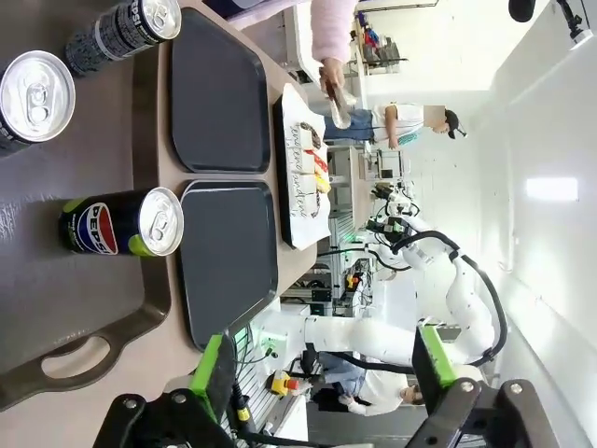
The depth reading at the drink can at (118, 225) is 22.0 centimetres.
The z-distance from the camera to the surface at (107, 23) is 21.0 centimetres.
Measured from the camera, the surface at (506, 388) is 7.5 centimetres away.
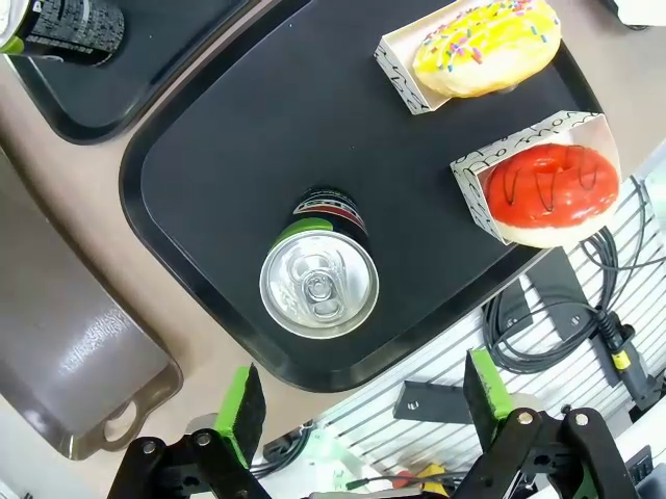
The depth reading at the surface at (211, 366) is 28.7 centimetres.
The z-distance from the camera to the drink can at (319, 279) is 15.1 centimetres.
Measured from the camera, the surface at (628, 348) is 37.9 centimetres away.
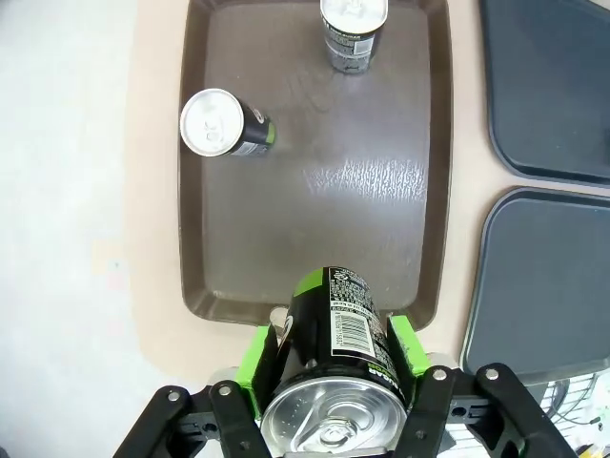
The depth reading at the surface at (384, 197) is 36.3 centimetres.
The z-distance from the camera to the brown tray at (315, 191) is 36.4 centimetres.
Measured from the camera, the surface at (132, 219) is 37.8 centimetres away.
